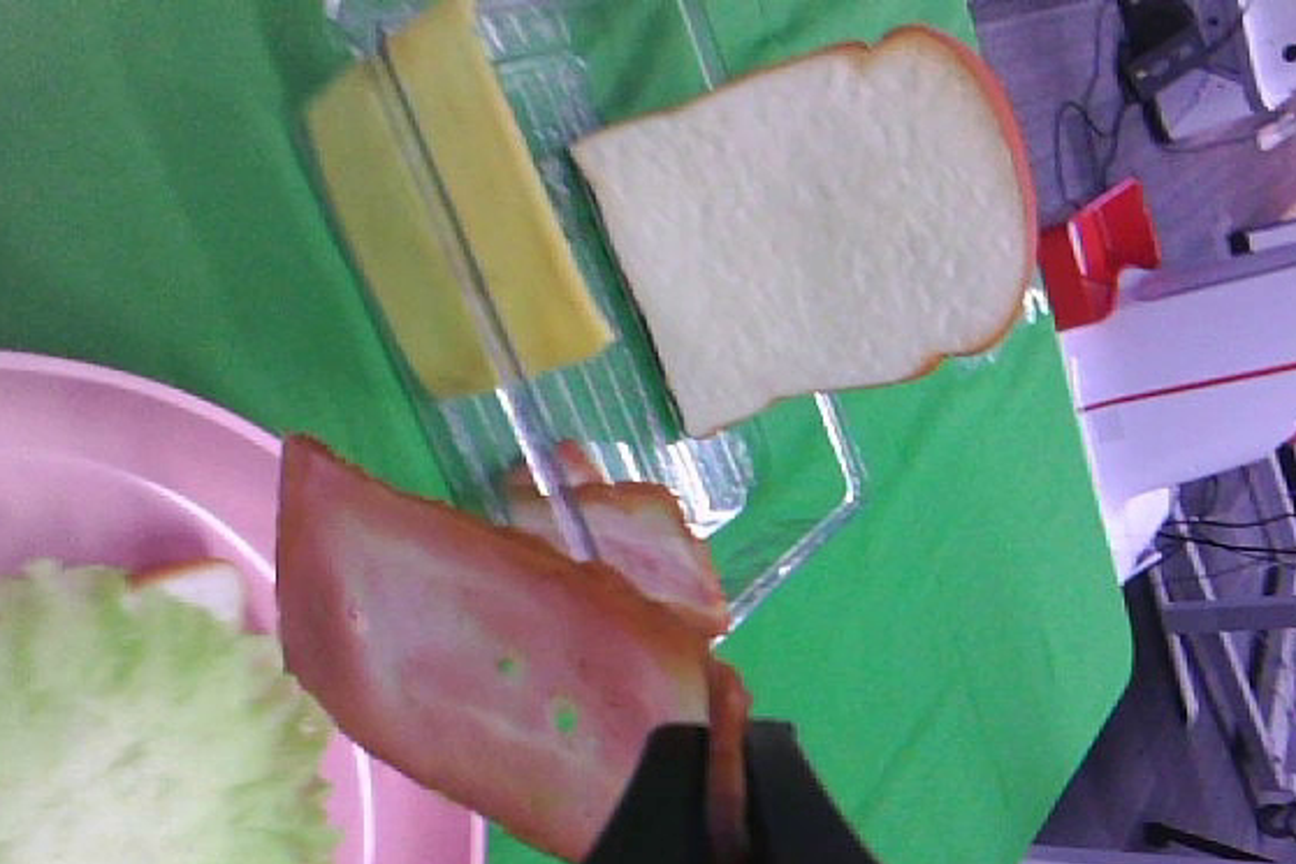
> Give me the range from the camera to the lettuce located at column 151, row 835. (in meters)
0.225
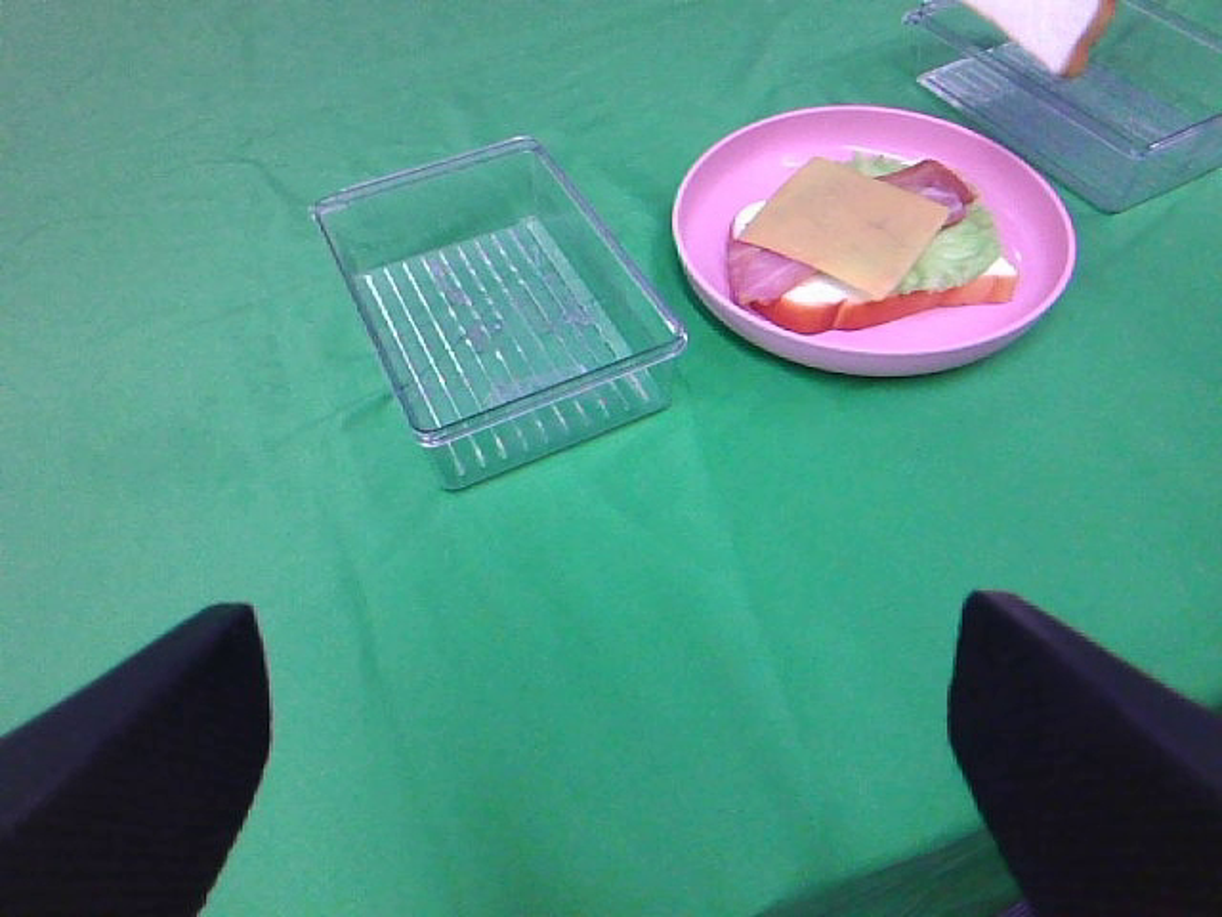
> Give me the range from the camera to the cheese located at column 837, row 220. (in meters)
0.510
